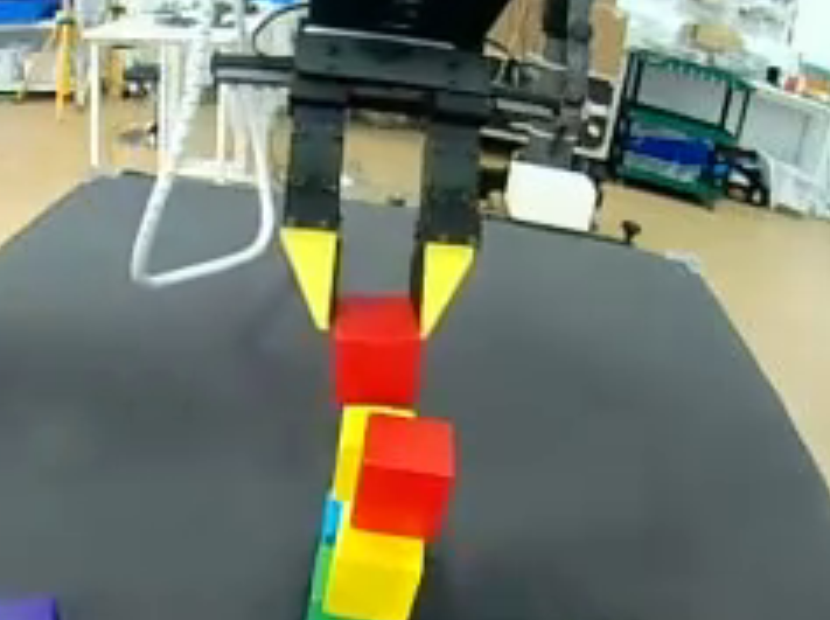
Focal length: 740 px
The camera depth at the purple cube at (x=8, y=618) is 27 cm.
Looking through the camera, the yellow cube at (x=376, y=576) is about 24 cm away.
The z-distance from the camera to the red cube at (x=407, y=471) is 24 cm.
The real-world width of the red cube at (x=407, y=471) is close to 3 cm.
